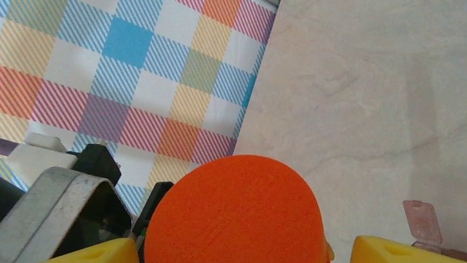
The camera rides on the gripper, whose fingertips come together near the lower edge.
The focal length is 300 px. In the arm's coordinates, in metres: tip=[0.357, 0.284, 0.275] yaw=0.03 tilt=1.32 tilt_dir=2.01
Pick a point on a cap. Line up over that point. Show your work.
Cap: at (234, 238)
Where the gripper would land: (242, 253)
Offset right in the image ≈ 0.015 m, after correcting for the viewing angle (in raw pixels, the point is left of the landing spot)
Offset up in the image ≈ -0.001 m
Image right, in the arm's axes = (cos(yaw), sin(yaw)) = (cos(0.03), sin(0.03)) = (1.000, 0.030)
Image up, in the arm's axes = (-sin(yaw), cos(yaw)) = (-0.030, 1.000)
Move = offset right × image right + offset up × image up = 0.015 × (1.000, 0.030) + (-0.001) × (-0.030, 1.000) = (0.015, -0.001) m
New position = tip + move = (0.357, 0.284) + (0.015, -0.001) = (0.372, 0.283) m
Length of the move = √(0.015² + (-0.001)²) = 0.015 m
Lined up before moving (within 0.02 m)? 0.015 < 0.02, so yes
